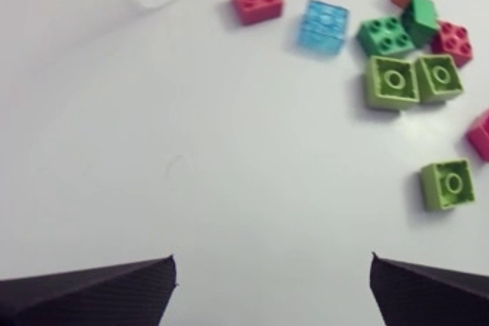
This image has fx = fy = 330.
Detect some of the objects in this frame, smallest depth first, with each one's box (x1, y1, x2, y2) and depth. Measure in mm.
lime green toy brick: [420, 159, 475, 211]; 196 mm
translucent blue toy brick: [298, 0, 348, 55]; 210 mm
lime green toy brick: [357, 17, 414, 57]; 212 mm
lime green toy brick: [366, 56, 419, 109]; 214 mm
red toy brick: [432, 20, 473, 67]; 217 mm
lime green toy brick: [413, 55, 463, 102]; 218 mm

